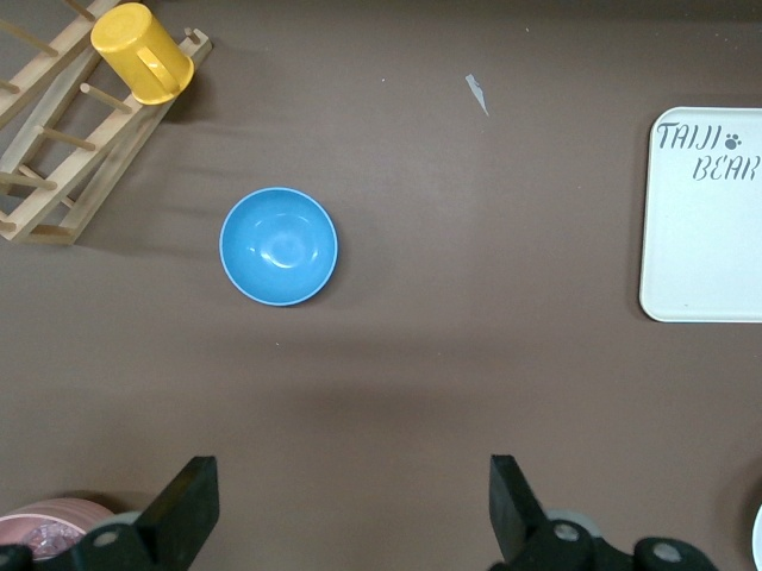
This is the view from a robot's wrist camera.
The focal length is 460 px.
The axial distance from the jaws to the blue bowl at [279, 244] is 0.407m.
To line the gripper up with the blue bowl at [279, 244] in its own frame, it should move 0.119m left and 0.084m up.
